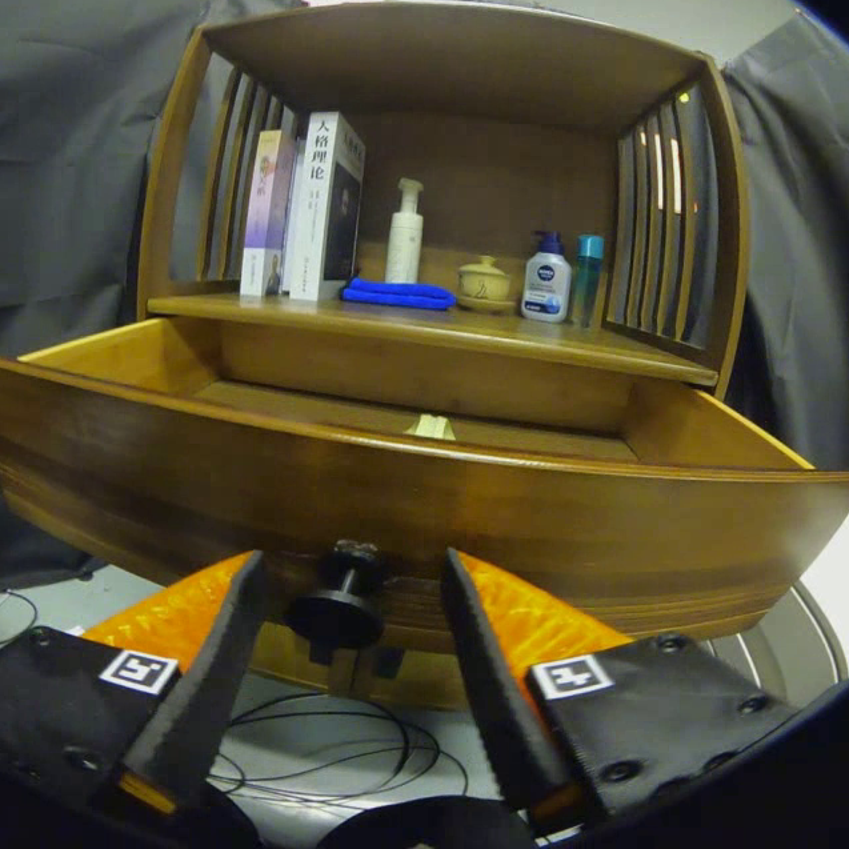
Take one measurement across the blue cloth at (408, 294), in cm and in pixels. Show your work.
Real span: about 13.2 cm
Opposite edges: (344, 288), (453, 299)
Apparent span = sqrt((453 - 344)^2 + (299 - 288)^2) = 110 px
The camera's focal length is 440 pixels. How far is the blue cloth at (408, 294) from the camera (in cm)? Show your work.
Distance = focal length * real span / apparent span = 440 * 13.2 / 110 = 52.8 cm
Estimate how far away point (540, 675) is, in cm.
6.2
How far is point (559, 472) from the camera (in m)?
0.128
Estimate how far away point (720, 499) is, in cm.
11.9
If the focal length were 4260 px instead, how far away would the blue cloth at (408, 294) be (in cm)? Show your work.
Distance = focal length * real span / apparent span = 4260 * 13.2 / 110 = 511.2 cm
